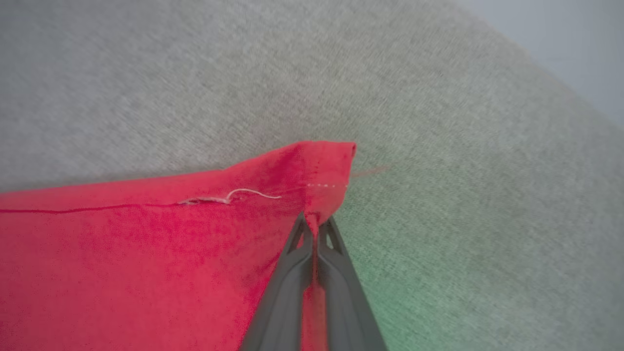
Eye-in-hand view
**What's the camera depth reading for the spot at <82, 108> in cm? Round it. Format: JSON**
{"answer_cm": 11}

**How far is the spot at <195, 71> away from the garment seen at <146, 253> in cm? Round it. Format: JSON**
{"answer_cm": 8}

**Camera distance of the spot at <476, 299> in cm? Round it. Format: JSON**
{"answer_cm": 11}

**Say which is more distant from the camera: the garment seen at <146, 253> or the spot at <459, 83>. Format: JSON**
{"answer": "spot at <459, 83>"}

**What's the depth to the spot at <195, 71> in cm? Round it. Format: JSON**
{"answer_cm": 11}

